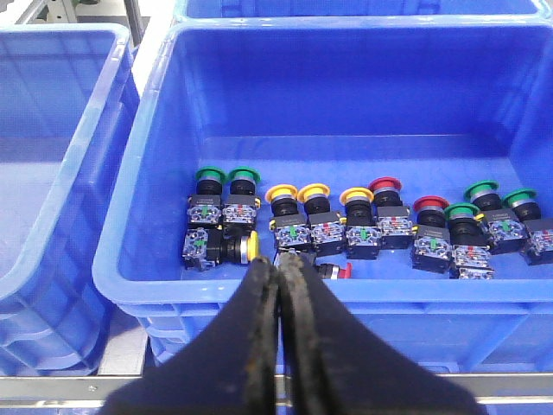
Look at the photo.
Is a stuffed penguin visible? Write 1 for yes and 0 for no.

0

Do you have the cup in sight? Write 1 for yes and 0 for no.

0

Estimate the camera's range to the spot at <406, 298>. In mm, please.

About 254 millimetres.

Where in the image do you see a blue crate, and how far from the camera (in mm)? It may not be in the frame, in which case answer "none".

<130, 225>, 299 millimetres

